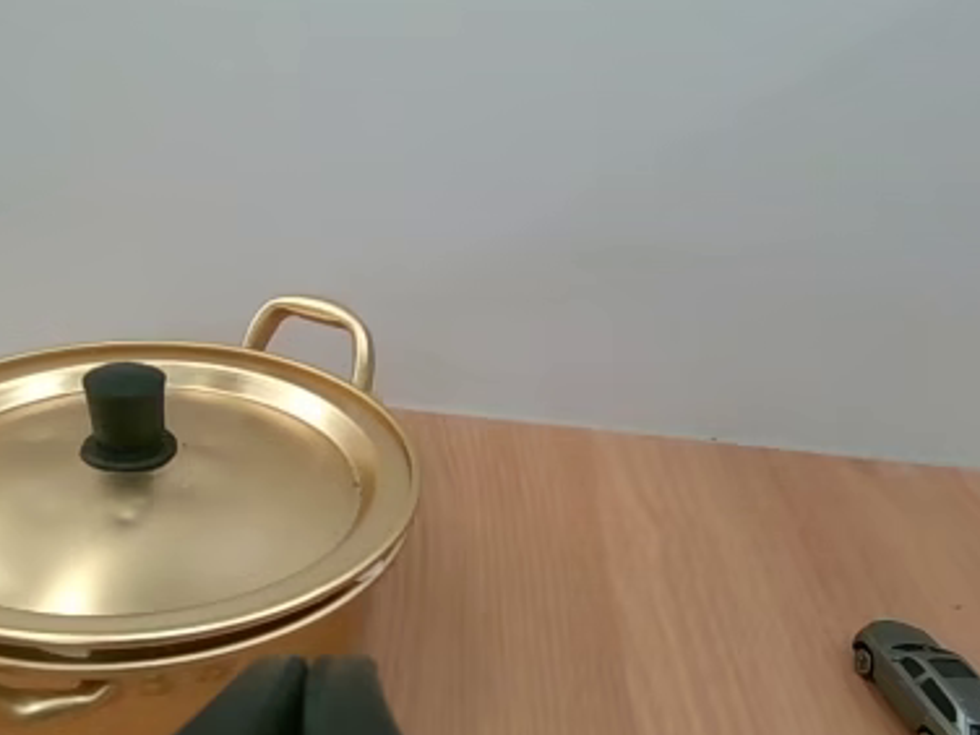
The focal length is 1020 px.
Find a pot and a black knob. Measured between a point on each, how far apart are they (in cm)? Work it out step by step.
Pot: at (149, 538), depth ≈ 26.3 cm
Black knob: at (129, 418), depth ≈ 27.8 cm
Gap in the image plane ≈ 3.3 cm
Depth gap = 27.8 - 26.3 = 1.5 cm
Straight-line distance = √(gap in the image plane² + depth gap²) = √(3.3² + 1.5²) = 3.6 cm
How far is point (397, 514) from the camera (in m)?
0.287
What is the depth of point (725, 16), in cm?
40.8
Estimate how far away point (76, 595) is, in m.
0.246
